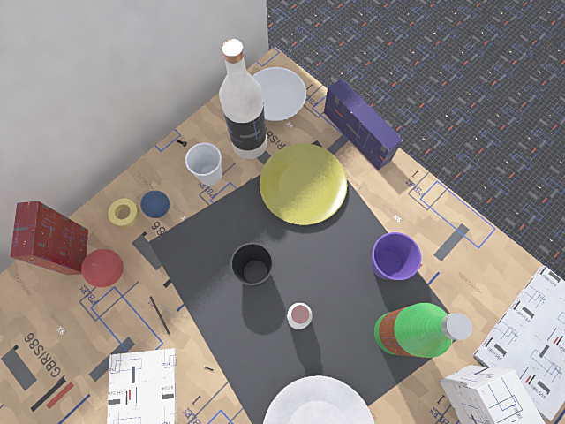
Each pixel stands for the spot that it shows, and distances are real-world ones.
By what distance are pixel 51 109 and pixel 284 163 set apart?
17.19 inches

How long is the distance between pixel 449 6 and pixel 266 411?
194.4cm

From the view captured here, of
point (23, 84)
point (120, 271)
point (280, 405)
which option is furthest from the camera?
point (120, 271)

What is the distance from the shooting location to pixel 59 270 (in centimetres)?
75.4

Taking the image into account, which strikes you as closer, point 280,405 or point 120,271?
point 280,405

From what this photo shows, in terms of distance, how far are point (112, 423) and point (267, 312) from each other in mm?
328

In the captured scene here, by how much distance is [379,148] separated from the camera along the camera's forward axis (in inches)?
31.49

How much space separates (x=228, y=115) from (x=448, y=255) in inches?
19.99

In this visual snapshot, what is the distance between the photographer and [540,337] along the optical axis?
738 millimetres

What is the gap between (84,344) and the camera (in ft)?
2.491

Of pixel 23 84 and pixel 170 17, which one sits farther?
pixel 170 17

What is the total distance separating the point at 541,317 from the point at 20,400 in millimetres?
964

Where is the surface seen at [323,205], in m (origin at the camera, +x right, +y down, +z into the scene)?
(0.084, -0.014, 0.830)

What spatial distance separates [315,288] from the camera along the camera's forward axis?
2.581ft

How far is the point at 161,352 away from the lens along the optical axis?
0.738 m

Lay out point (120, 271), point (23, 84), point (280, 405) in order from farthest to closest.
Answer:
point (120, 271)
point (280, 405)
point (23, 84)

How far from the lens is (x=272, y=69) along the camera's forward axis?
90.9cm

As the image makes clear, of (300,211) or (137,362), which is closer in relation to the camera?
(137,362)

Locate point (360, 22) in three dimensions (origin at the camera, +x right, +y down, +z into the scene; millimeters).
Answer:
(362, -877, 1872)

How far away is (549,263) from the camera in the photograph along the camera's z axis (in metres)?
1.513

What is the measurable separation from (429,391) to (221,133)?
660 mm

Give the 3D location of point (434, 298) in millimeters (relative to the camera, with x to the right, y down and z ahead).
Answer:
(293, 166, 778)

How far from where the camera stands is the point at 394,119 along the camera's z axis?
1.711m
